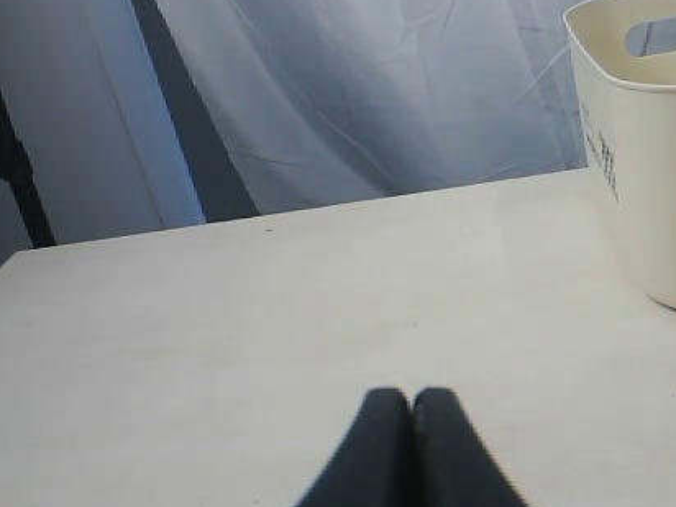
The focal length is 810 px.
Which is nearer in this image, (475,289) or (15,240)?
(475,289)

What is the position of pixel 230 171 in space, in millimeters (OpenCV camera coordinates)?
(-136, -105, 1040)

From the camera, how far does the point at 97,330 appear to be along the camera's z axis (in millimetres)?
609

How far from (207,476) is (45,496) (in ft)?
0.298

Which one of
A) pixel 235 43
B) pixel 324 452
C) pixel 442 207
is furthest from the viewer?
pixel 235 43

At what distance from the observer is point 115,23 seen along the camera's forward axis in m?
1.024

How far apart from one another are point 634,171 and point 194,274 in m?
0.359

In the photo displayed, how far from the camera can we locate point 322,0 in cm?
82.5

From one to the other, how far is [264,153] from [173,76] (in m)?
0.144

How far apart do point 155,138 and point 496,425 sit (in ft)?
2.605

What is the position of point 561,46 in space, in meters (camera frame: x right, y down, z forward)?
(0.224, -0.207, 0.790)

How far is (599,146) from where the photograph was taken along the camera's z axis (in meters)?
0.506

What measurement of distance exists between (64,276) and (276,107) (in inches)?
13.32

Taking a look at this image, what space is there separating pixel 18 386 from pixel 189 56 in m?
0.492

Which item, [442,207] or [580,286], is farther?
[442,207]

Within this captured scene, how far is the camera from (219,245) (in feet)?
2.294

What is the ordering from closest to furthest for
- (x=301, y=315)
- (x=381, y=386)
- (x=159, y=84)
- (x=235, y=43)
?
(x=381, y=386) → (x=301, y=315) → (x=235, y=43) → (x=159, y=84)

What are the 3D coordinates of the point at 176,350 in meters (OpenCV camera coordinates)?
(-0.108, 0.065, 0.561)

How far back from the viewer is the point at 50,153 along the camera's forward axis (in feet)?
3.843

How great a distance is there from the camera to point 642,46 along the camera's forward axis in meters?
0.765

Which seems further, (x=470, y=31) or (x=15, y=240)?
(x=15, y=240)

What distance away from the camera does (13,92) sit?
113.0 cm

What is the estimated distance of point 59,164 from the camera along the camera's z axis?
3.866 feet
